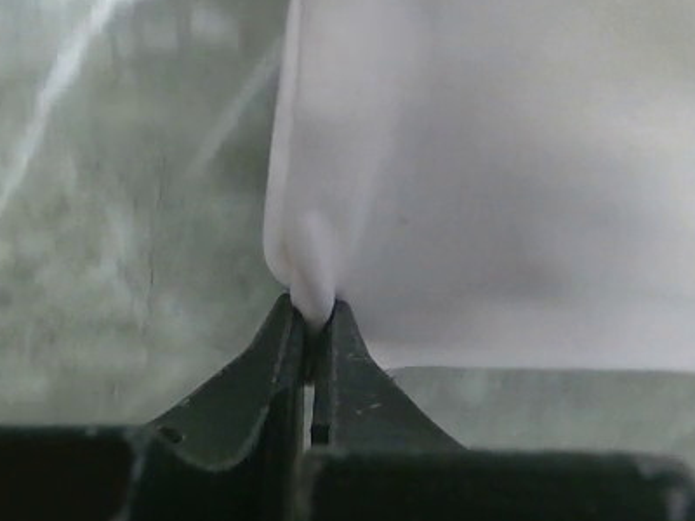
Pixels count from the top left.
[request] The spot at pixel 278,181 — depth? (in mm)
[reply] 138 mm
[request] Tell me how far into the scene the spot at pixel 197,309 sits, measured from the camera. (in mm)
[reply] 161 mm
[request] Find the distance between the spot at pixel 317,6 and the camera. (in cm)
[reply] 11.7 cm
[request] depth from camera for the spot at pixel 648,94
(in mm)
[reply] 130 mm
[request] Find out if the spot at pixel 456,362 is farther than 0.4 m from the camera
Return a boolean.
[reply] false
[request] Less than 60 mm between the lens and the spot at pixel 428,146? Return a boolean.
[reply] false
